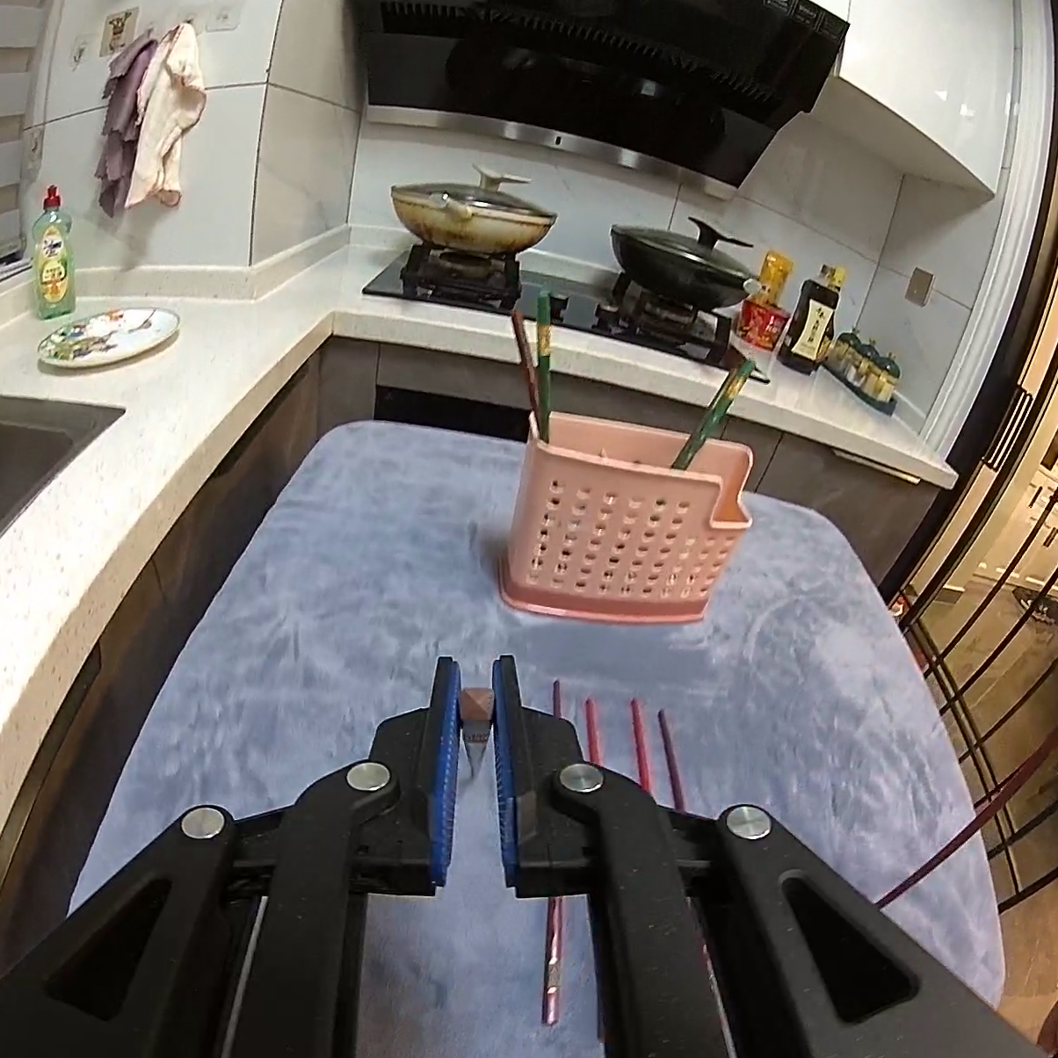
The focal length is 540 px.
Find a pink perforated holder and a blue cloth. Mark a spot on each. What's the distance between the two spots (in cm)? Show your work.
Pink perforated holder: pixel (619, 537), depth ≈ 38.5 cm
Blue cloth: pixel (316, 647), depth ≈ 37.0 cm
Gap in the image plane ≈ 23.2 cm
Depth gap = 38.5 - 37.0 = 1.5 cm
Total distance = √(gap in the image plane² + depth gap²) = √(23.2² + 1.5²) = 23.2 cm
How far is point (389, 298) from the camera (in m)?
0.834
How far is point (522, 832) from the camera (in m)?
0.067
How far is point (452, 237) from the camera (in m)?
0.856
